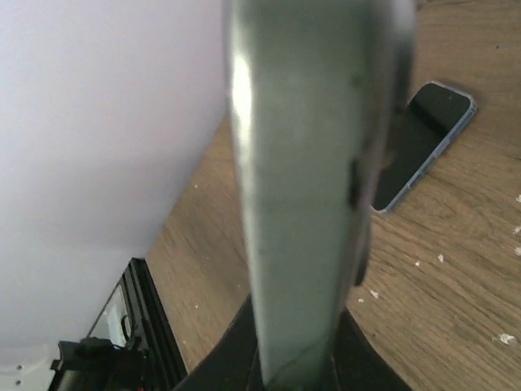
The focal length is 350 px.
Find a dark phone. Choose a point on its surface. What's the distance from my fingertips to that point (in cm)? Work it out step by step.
Where the fingertips would meet: at (291, 301), depth ≈ 9.5 cm
Dark phone: at (441, 109), depth ≈ 36.4 cm
Ahead = object depth - fingertip depth = 36.4 - 9.5 = 26.9 cm
Right of the fingertips ≈ 16.0 cm
Down from the fingertips ≈ -10.0 cm
Total distance = sqrt(ahead^2 + right^2 + down^2) = sqrt(26.9^2 + 16.0^2 + (-10.0)^2) = 32.9 cm
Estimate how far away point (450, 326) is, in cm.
28.8
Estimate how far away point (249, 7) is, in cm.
4.0
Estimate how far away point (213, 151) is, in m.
0.750
